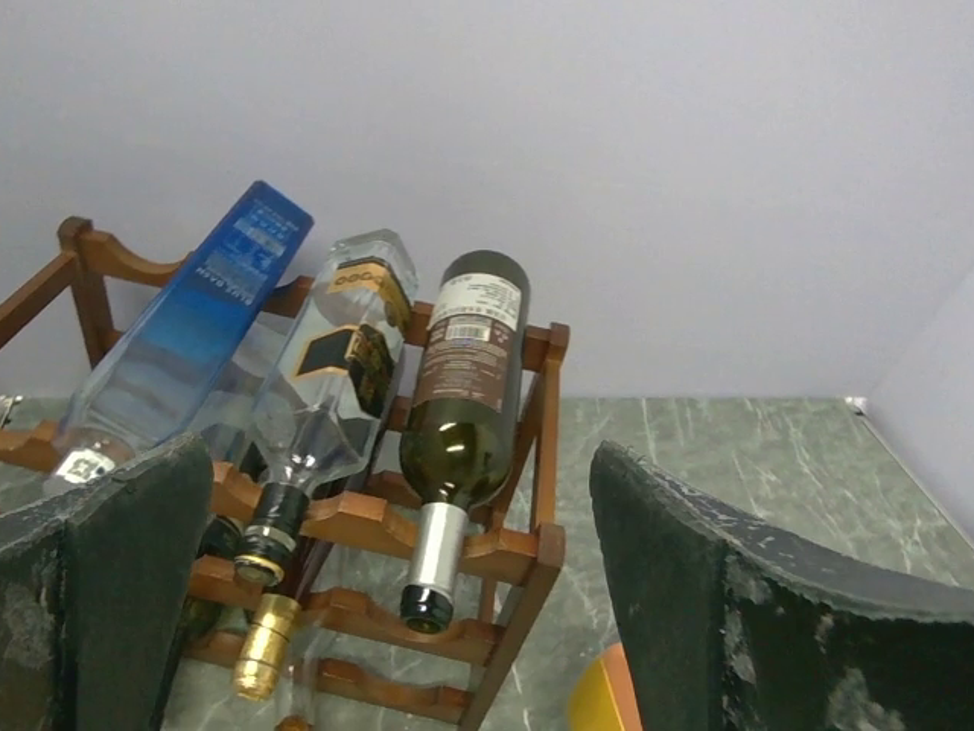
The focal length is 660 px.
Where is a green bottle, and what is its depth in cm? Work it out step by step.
Position in the image: (467, 389)
Opposite edges: (404, 429), (512, 453)
Size in pixels = √((512 − 404)² + (453 − 429)²) = 111 px
True size ≈ 7.0 cm
Distance from the camera = focal length × true size ÷ size in pixels = 660 × 7.0 ÷ 111 = 41.6 cm
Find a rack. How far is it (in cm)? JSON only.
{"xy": [510, 545], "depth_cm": 38.0}
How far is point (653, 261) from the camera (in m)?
0.77
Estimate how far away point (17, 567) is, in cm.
8.0
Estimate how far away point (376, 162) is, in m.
0.64
